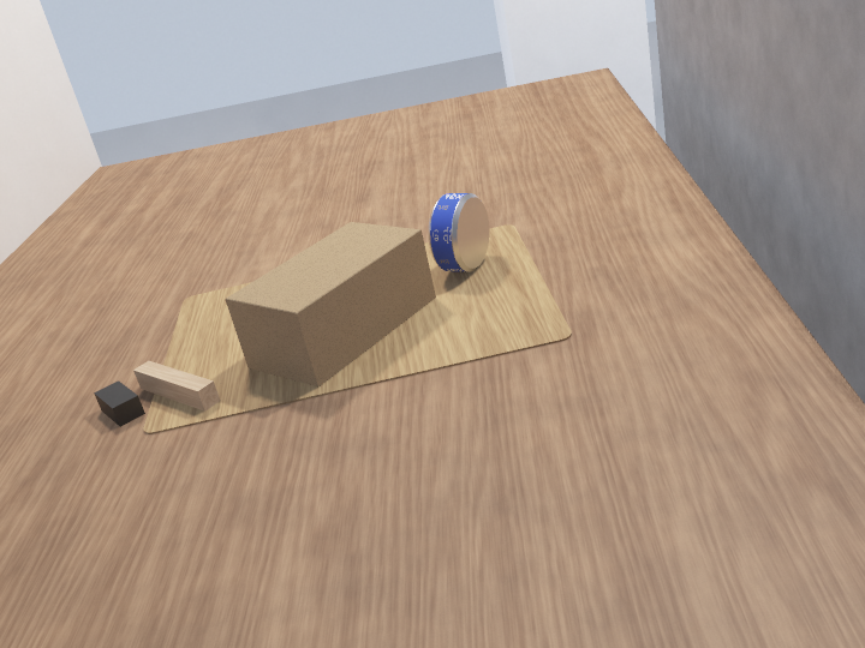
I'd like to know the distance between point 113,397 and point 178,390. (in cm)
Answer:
6.3 cm
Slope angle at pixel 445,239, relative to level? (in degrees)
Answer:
75°
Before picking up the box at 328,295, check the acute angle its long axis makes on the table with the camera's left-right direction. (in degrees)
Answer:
53°
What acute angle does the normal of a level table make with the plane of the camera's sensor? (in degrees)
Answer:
27°
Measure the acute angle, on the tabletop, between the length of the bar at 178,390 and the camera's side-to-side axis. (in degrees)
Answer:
39°
